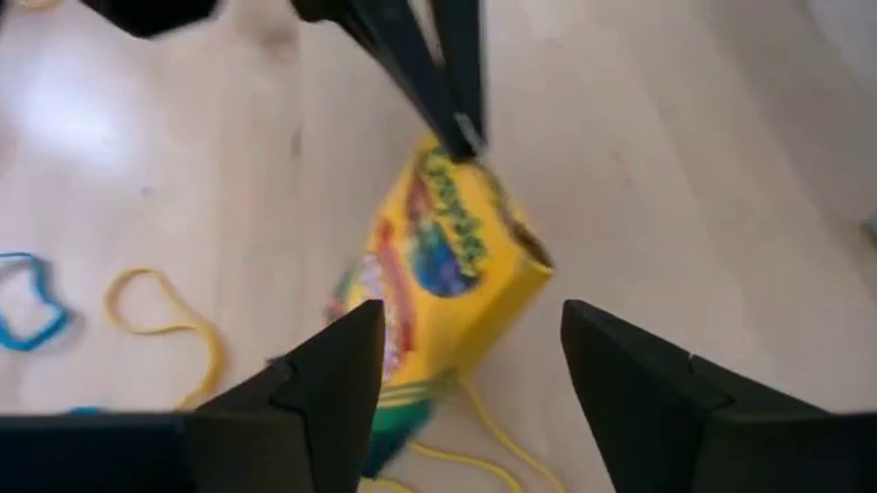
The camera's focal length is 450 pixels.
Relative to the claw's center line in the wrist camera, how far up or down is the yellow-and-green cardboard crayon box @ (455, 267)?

up: 0.4 inches

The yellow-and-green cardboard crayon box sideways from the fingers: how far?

left: 0.2 inches

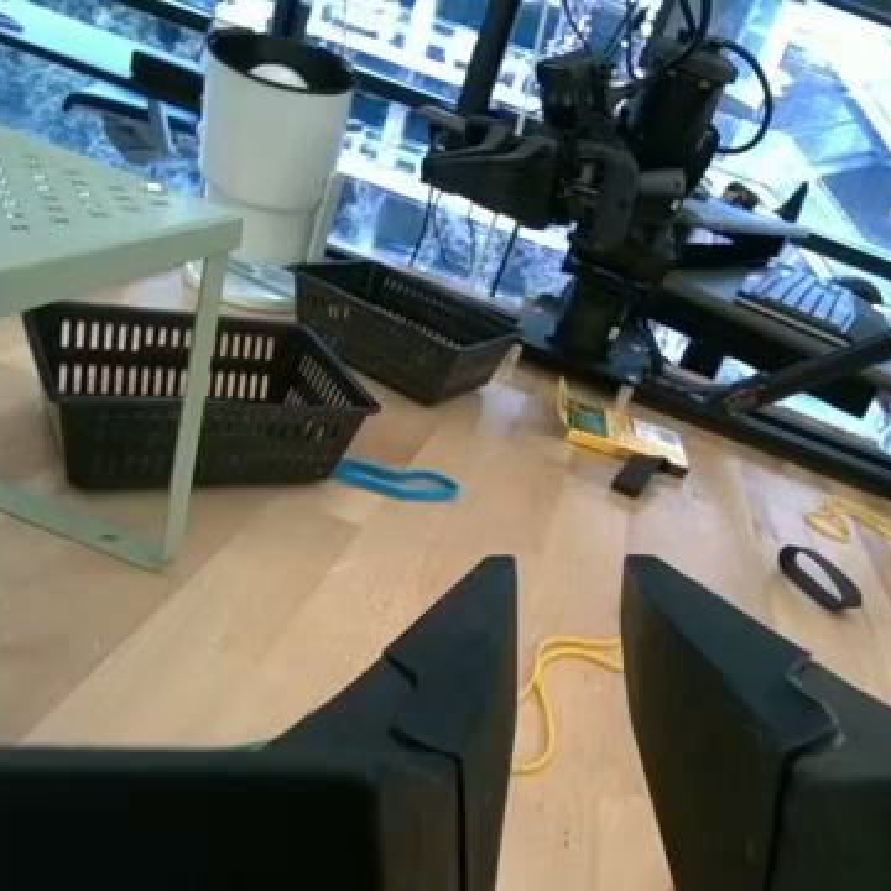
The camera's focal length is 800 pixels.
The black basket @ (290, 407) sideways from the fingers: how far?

left: 4.3 inches

